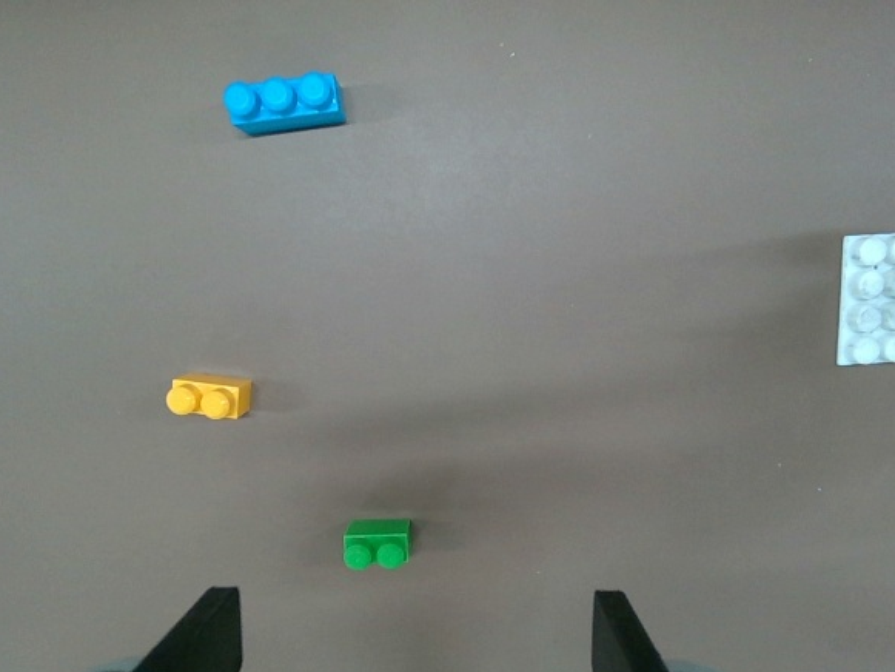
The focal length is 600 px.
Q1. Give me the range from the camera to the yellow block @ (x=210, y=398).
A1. 54.7 centimeters

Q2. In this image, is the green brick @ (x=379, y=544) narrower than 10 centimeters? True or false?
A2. true

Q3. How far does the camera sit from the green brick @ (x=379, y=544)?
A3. 58.7 centimeters

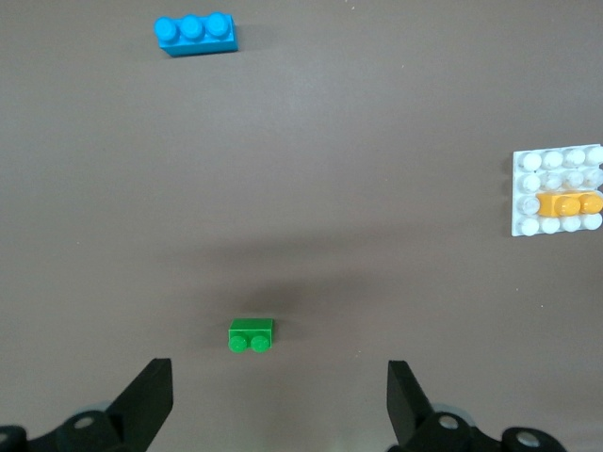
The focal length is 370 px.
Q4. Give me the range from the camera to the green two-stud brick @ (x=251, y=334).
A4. 53.7 centimeters

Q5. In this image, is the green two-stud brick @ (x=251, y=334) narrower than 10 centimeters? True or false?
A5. true

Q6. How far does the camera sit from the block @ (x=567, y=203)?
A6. 51.4 centimeters

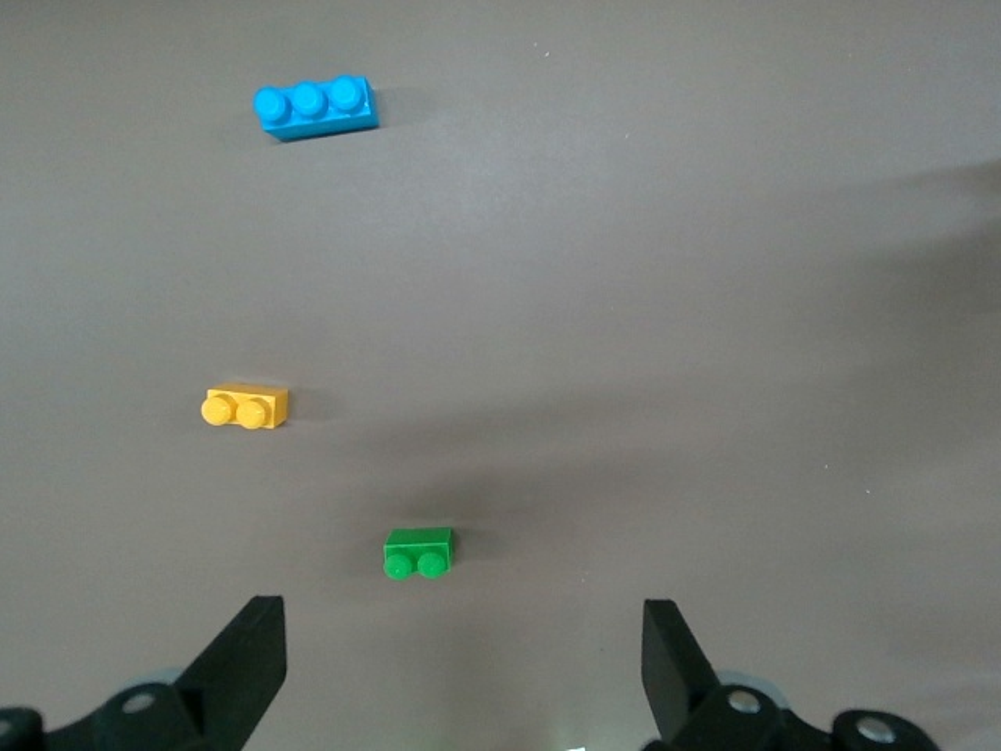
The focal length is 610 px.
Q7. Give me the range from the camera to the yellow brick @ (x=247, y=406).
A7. 54.7 centimeters

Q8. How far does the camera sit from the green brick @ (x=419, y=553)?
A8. 58.7 centimeters

